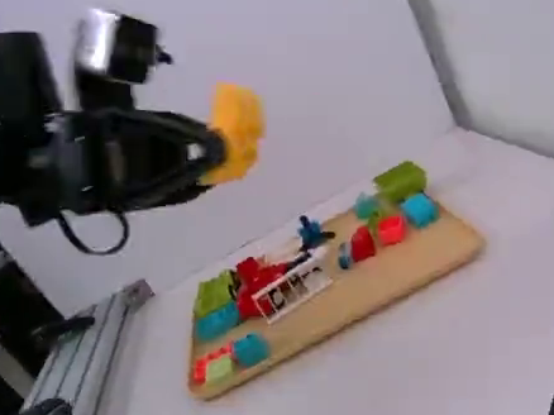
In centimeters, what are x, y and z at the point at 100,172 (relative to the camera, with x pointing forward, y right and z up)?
(31.8, -10.9, 2.1)

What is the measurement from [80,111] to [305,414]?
32.2 centimetres

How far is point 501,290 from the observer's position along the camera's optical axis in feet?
1.525

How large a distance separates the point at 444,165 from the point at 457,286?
12.61 inches

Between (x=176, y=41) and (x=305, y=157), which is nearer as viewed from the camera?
(x=176, y=41)

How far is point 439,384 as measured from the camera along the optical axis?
1.324 feet

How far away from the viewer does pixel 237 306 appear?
2.152ft

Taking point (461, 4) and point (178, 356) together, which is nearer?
point (178, 356)

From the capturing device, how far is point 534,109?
26.25 inches

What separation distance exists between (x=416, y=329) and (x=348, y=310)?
9.8 cm

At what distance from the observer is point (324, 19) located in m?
0.813

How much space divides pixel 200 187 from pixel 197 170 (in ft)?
0.181

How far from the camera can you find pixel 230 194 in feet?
2.875

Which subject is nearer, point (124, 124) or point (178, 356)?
point (124, 124)

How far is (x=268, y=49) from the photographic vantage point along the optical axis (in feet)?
2.675

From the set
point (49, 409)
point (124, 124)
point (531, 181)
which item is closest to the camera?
point (49, 409)

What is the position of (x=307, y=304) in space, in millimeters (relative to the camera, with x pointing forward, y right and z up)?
(613, 39, -121)

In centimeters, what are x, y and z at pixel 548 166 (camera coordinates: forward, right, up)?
(61.8, 34.8, 5.3)

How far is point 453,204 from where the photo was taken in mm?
657

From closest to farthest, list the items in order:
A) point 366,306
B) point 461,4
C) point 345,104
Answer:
point 366,306 < point 461,4 < point 345,104

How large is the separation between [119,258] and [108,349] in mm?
187

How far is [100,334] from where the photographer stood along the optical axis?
2.559ft

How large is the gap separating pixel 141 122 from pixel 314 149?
0.583m
